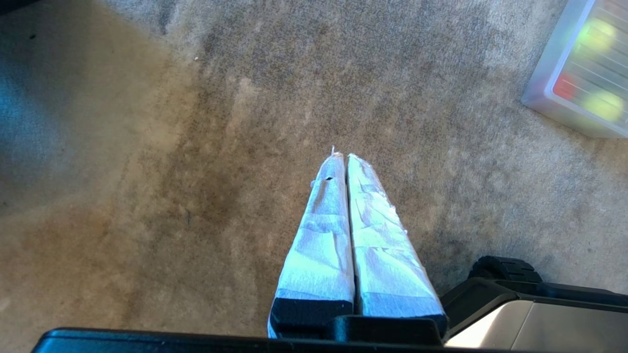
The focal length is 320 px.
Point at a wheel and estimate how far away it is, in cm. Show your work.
Position in the image: (496, 267)
Edges: (472, 266), (535, 271)
Span in pixels = √((535 - 472)² + (271 - 266)²) = 63 px
Actual span ≈ 10.0 cm
Depth = focal length · actual span / span in pixels = 320 · 10.0 / 63 = 50.8 cm
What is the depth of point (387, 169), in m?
0.578
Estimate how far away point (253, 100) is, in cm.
56.9
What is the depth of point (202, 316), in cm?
58.3
